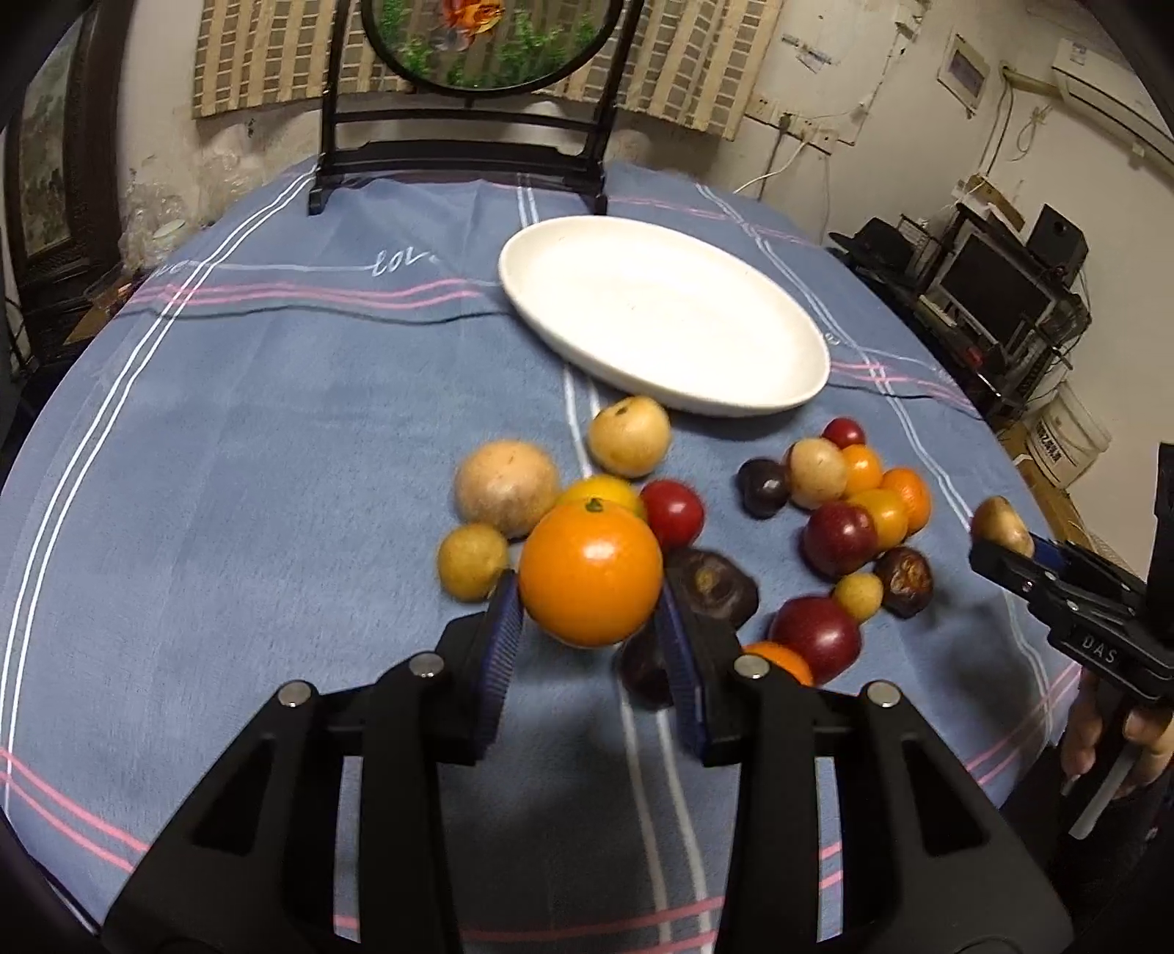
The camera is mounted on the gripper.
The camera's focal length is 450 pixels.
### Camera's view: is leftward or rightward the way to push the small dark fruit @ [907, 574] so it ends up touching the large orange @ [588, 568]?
leftward

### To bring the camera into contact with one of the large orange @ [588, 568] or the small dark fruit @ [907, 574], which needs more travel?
the small dark fruit

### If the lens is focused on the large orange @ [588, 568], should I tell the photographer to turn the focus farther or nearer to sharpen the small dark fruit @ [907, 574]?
farther

